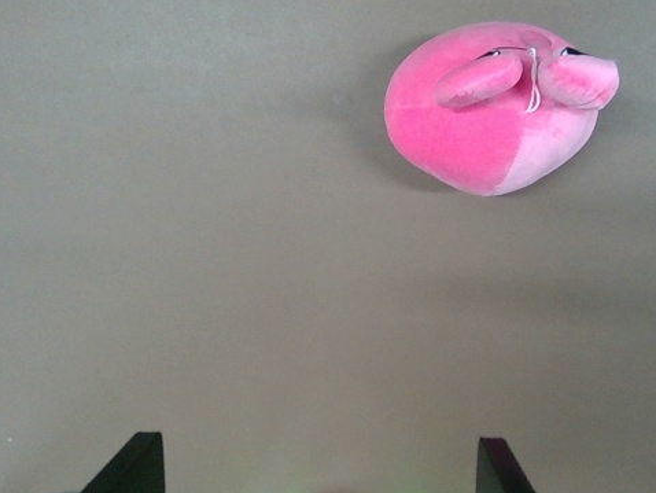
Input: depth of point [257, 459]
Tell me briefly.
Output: 26.6 inches.
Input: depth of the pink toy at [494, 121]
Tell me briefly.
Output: 15.8 inches.
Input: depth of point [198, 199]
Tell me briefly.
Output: 23.6 inches.
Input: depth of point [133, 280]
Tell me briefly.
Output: 25.0 inches.
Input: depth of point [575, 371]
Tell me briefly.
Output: 22.9 inches.
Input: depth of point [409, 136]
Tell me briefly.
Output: 18.1 inches.
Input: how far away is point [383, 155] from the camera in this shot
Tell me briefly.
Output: Maybe 21.9 inches.
